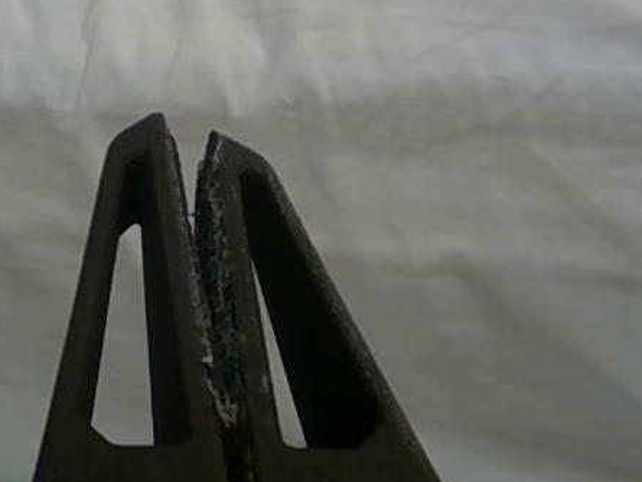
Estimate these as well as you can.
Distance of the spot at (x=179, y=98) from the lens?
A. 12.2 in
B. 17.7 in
A
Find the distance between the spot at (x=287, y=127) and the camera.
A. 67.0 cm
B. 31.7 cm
B
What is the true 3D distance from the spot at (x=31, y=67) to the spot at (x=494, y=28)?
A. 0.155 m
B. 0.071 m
A
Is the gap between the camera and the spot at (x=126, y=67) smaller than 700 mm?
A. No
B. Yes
B
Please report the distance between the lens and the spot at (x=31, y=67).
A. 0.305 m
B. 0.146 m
A
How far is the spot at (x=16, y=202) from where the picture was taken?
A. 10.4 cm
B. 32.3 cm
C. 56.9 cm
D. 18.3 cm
B
